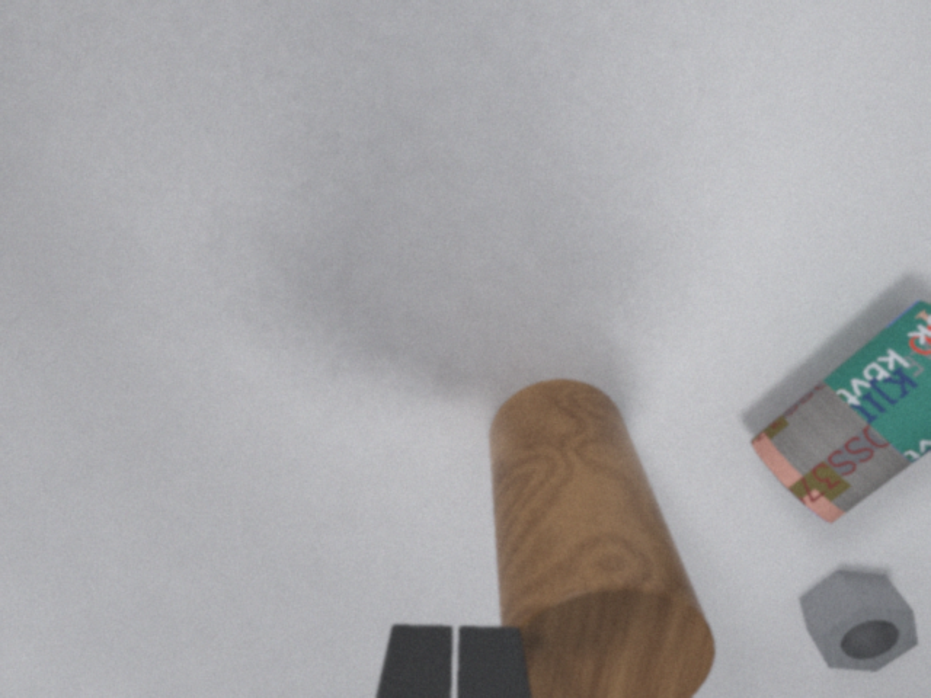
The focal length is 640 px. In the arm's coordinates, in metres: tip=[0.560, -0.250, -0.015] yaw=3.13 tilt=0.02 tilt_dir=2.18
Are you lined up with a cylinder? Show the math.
Cylinder: pixel (589, 553)
Spot straight below the gripper: (457, 418)
Gap right in the picture ≈ 0.023 m
Gap up in the picture ≈ 0.012 m (measured parallel to the ground, though from here the point appears below the landing spot)
Picture right, in the arm's axes = (cos(yaw), sin(yaw)) = (cos(3.13), sin(3.13)) = (-1.000, 0.012)
Picture up, in the arm's axes = (-sin(yaw), cos(yaw)) = (-0.012, -1.000)
Move = gap right · picture right + gap up · picture up = 0.023 · (-1.000, 0.012) + 0.012 · (-0.012, -1.000) = (-0.023, -0.012) m
Goal = tip + move = (0.560, -0.250) + (-0.023, -0.012) = (0.537, -0.262) m
Length of the move = √((-0.023)² + (-0.012)²) = 0.026 m
Lined up (within 0.02 m)? 0.026 ≥ 0.02, so no
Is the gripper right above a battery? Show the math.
Battery: pixel (857, 420)
Spot straight below the gripper: (457, 418)
Gap right in the picture ≈ 0.089 m
Gap up in the picture ≈ 0.015 m
Picture right, in the arm's axes = (cos(yaw), sin(yaw)) = (cos(3.13), sin(3.13)) = (-1.000, 0.012)
Picture up, in the arm's axes = (-sin(yaw), cos(yaw)) = (-0.012, -1.000)
Move = gap right · picture right + gap up · picture up = 0.089 · (-1.000, 0.012) + 0.015 · (-0.012, -1.000) = (-0.089, -0.014) m
Goal = tip + move = (0.560, -0.250) + (-0.089, -0.014) = (0.471, -0.264) m
Length of the move = √((-0.089)² + (-0.014)²) = 0.090 m
Lined up (within 0.02 m)? 0.090 ≥ 0.02, so no
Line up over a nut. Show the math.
Nut: pixel (853, 607)
Spot straight below the gripper: (457, 418)
Gap right in the picture ≈ 0.113 m
Gap up in the picture ≈ -0.052 m
Picture right, in the arm's axes = (cos(yaw), sin(yaw)) = (cos(3.13), sin(3.13)) = (-1.000, 0.012)
Picture up, in the arm's axes = (-sin(yaw), cos(yaw)) = (-0.012, -1.000)
Move = gap right · picture right + gap up · picture up = 0.113 · (-1.000, 0.012) + (-0.052) · (-0.012, -1.000) = (-0.112, 0.053) m
Goal = tip + move = (0.560, -0.250) + (-0.112, 0.053) = (0.448, -0.197) m
Length of the move = √((-0.112)² + 0.053²) = 0.124 m
Lined up before moving (within 0.02 m)? 0.124 ≥ 0.02, so no
